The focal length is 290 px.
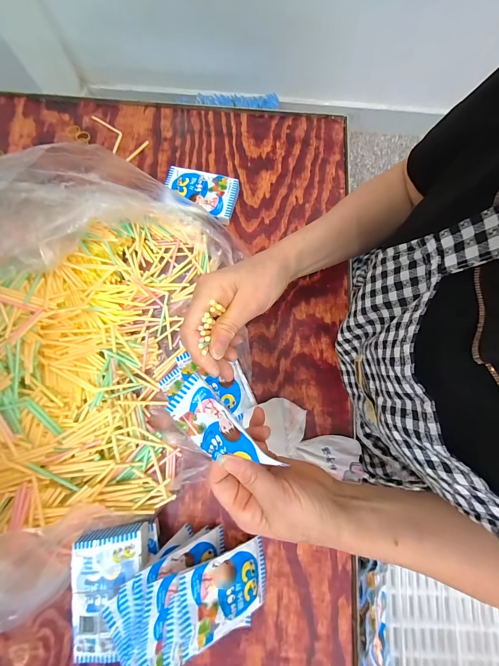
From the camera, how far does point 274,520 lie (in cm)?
24.3

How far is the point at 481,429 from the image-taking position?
180 millimetres

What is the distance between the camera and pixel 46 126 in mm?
437

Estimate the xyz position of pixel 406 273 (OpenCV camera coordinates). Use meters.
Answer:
(0.122, -0.048, 0.217)

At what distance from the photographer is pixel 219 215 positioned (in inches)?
15.99

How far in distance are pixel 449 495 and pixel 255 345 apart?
24.9 cm

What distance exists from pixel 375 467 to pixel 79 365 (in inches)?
15.22

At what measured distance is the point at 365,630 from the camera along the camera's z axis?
0.47 metres

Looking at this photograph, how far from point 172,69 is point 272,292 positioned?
1.21 m

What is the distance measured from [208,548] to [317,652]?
0.538 ft

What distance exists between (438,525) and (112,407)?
0.36 metres

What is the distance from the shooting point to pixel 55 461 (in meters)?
0.33

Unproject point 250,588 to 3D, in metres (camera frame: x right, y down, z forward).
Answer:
(0.002, 0.275, 0.338)

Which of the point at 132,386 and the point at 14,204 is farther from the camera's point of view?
the point at 132,386

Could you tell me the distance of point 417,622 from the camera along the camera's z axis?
537 millimetres

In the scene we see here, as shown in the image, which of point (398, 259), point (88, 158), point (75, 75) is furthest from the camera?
point (75, 75)

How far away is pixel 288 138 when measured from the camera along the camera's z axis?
454mm

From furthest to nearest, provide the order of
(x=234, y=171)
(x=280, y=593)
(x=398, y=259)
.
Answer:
(x=234, y=171) → (x=280, y=593) → (x=398, y=259)

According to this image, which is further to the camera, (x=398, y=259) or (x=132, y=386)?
(x=132, y=386)

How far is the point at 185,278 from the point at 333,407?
0.27m

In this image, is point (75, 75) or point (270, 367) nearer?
point (270, 367)

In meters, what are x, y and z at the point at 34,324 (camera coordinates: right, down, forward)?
(-0.250, -0.012, 0.335)

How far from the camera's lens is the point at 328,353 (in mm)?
399
